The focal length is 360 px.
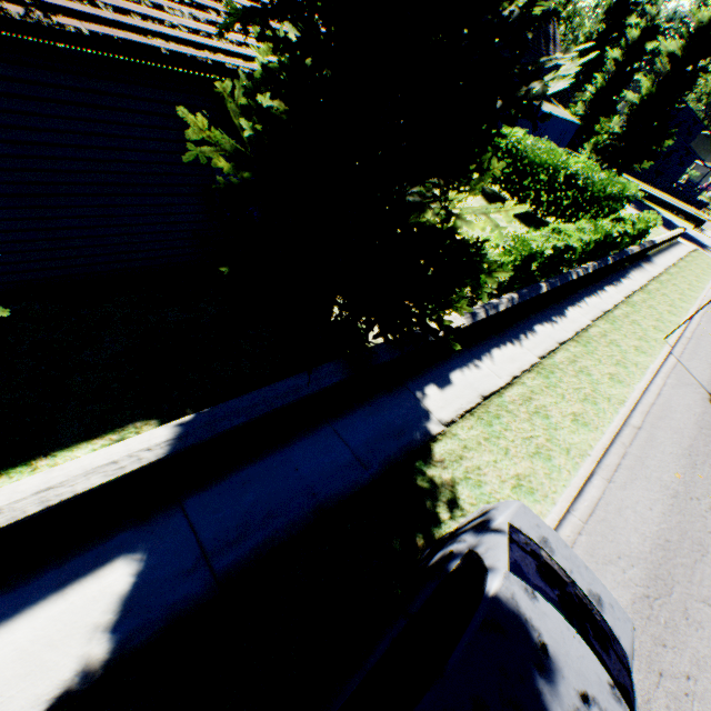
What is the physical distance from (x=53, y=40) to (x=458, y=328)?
689 cm

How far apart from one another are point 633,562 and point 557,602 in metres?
3.68

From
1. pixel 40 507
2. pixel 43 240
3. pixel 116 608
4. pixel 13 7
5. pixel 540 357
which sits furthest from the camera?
pixel 540 357

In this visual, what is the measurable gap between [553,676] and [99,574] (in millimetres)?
4007

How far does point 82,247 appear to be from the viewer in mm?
5637

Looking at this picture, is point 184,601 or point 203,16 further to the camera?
point 203,16

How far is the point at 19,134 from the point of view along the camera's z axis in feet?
14.3

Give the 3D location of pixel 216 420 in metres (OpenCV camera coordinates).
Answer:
(-1.61, 0.75, 4.10)

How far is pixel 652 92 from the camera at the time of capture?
3319cm

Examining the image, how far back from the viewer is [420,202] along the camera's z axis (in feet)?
17.3

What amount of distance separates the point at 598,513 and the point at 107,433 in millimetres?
7546

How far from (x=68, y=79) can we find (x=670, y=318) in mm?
18245

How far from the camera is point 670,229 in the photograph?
29297 millimetres

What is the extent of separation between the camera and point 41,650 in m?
2.98

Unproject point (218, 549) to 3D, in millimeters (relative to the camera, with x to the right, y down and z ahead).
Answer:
(-1493, 2110, 3869)

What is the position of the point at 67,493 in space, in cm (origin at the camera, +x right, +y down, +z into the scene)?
(-260, 125, 321)

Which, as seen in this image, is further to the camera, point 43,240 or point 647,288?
point 647,288

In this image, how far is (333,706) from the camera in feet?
8.33

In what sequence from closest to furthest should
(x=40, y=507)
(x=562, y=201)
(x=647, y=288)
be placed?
(x=40, y=507) → (x=647, y=288) → (x=562, y=201)

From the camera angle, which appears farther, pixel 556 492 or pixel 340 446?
pixel 556 492

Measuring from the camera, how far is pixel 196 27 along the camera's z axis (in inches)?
188

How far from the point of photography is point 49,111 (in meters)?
4.38

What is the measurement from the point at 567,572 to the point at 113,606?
4453 mm
